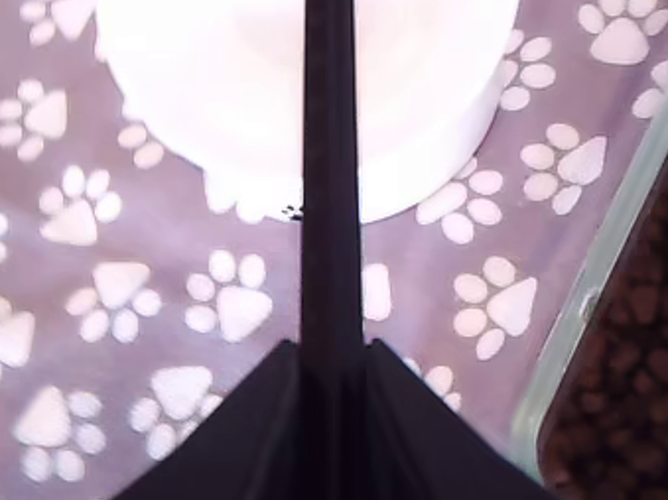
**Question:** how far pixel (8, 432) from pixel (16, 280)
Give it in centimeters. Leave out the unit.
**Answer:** 5.4

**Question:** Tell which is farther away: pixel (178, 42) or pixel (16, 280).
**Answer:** pixel (16, 280)

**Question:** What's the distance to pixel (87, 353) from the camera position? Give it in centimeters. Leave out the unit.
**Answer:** 31.9

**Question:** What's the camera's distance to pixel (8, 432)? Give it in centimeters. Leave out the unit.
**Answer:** 31.6

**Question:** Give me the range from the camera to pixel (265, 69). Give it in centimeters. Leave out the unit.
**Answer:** 28.9

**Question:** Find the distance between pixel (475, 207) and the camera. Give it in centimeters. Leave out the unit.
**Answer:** 30.6

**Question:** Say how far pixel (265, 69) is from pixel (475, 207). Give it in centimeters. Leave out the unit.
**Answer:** 8.6

